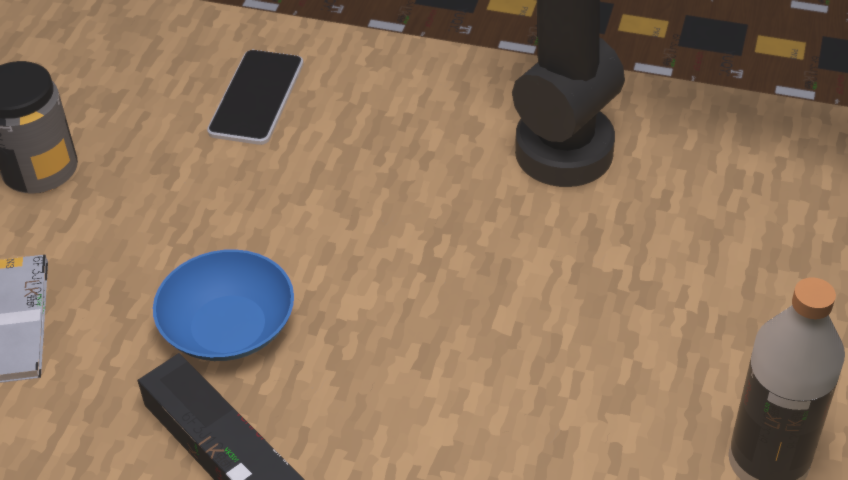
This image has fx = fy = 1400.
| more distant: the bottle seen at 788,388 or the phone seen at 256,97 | the phone |
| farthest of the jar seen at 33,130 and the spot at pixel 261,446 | the jar seen at 33,130 |
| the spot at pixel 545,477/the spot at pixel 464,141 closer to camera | the spot at pixel 545,477 |
